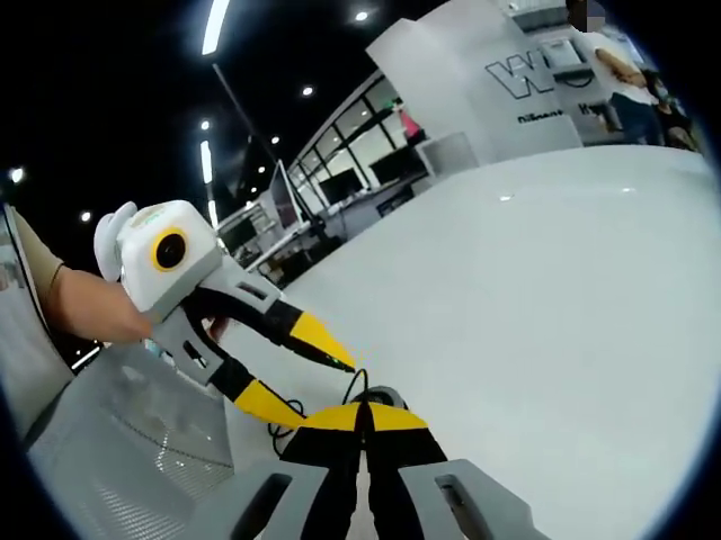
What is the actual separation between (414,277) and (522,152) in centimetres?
189.0

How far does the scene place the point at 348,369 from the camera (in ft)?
0.471

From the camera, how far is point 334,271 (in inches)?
20.54

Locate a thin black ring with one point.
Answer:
(355, 384)

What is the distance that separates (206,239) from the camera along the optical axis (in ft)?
0.408

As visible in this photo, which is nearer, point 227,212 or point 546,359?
point 546,359

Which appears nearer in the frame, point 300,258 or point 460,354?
point 460,354

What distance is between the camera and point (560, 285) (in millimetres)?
157

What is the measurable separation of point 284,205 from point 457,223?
0.630m

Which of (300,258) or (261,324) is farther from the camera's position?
(300,258)

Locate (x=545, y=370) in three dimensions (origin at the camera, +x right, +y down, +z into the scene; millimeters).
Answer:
(114, 54, 110)

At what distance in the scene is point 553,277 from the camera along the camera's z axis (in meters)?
0.170

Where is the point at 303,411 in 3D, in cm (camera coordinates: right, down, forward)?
(-5.4, 11.4, 18.8)

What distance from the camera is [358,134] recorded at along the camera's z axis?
9.986 ft

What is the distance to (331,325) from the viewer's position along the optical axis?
307 millimetres

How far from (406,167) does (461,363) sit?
283.6cm

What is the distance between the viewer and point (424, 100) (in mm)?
1688

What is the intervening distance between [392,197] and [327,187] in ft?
2.531
